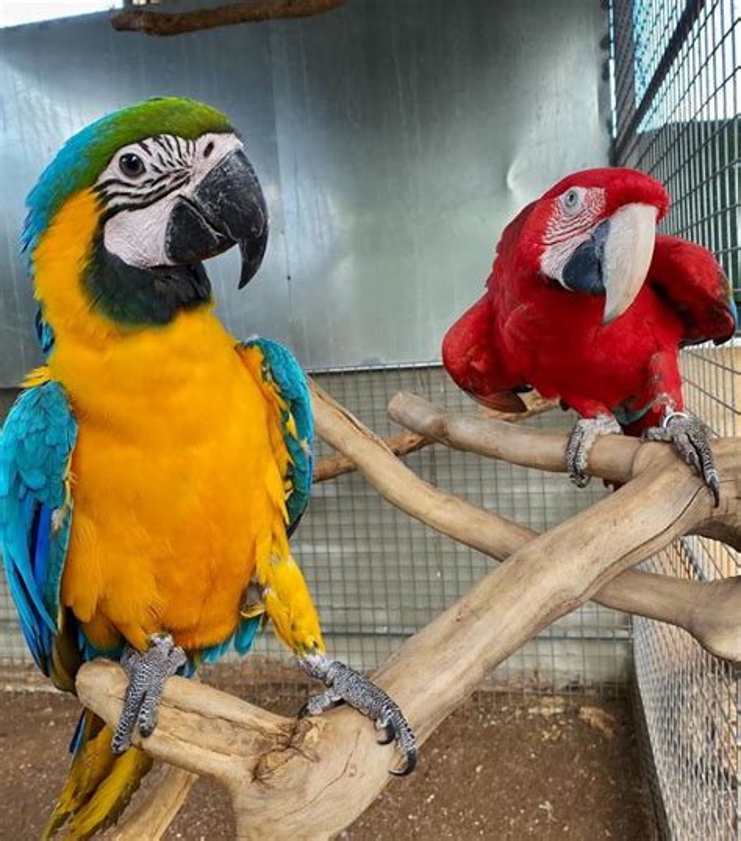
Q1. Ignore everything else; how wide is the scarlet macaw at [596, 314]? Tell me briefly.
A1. In reality, the scarlet macaw at [596, 314] is 259 mm wide.

